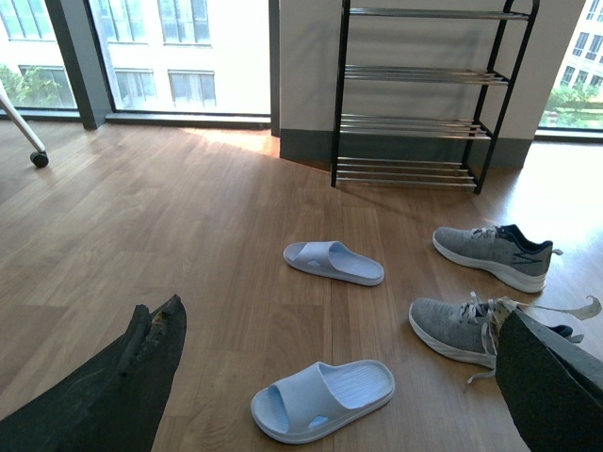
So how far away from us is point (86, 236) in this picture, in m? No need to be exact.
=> Around 1.01 m.
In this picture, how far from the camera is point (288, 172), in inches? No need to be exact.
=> Around 53 in.
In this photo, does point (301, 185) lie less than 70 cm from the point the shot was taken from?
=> No.
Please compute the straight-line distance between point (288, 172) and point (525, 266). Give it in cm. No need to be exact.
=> About 79 cm apart.
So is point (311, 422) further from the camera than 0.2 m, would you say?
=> Yes.
